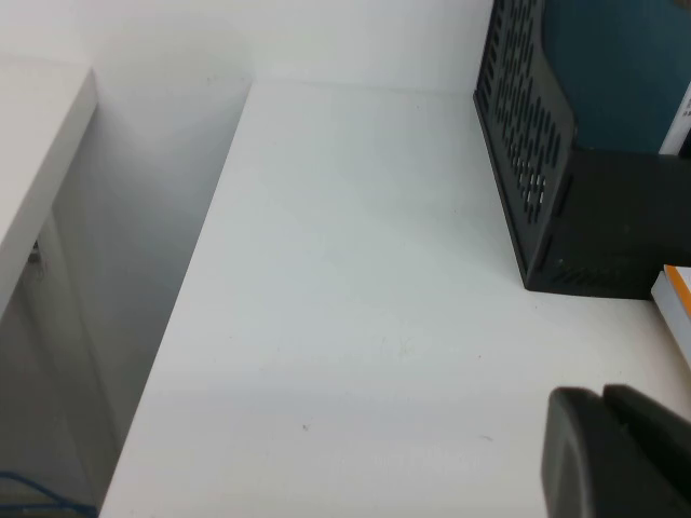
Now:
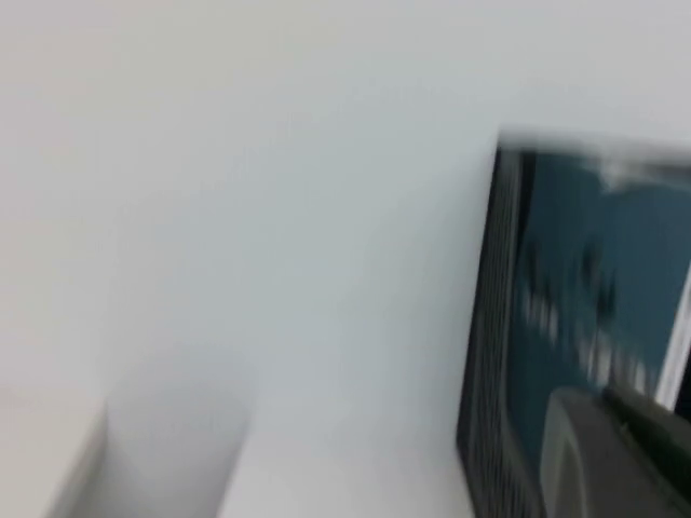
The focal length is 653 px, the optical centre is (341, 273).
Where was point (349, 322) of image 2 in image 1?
out of view
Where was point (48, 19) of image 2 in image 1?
out of view
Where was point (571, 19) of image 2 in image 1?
out of view
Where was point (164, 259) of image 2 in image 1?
out of view
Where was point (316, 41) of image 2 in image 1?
out of view
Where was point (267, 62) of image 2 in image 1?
out of view
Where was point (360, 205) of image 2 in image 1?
out of view
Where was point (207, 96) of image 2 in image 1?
out of view
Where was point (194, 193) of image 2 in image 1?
out of view
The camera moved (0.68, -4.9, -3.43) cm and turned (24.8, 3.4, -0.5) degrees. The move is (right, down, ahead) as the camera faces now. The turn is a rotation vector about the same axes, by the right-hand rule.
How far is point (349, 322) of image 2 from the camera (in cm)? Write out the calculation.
Match in image 1: out of view, so can't triangulate
Estimated depth ≈ 55.3 cm
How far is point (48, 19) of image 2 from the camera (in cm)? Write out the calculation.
Match in image 1: out of view, so can't triangulate
Estimated depth ≈ 46.8 cm
